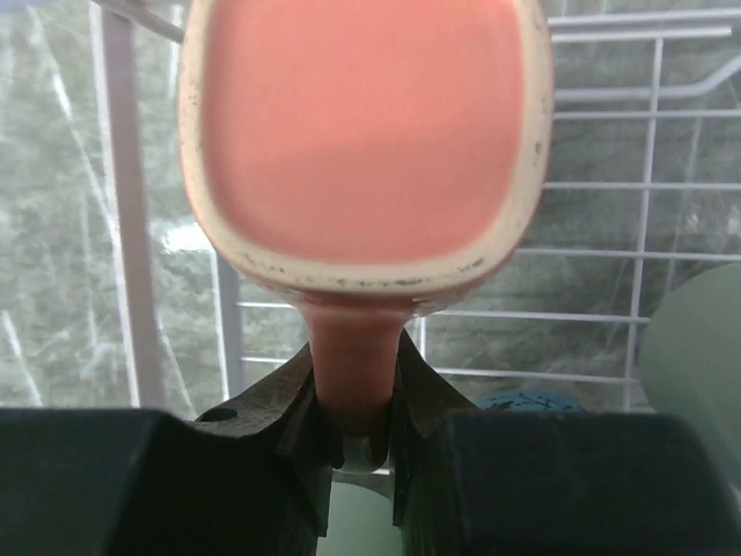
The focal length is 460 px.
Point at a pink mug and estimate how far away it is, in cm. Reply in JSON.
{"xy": [366, 138], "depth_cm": 7.4}
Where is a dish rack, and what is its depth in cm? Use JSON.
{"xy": [692, 101], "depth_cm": 20.0}
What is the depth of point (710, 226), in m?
0.21
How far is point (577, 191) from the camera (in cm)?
21.6
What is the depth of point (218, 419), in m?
0.07
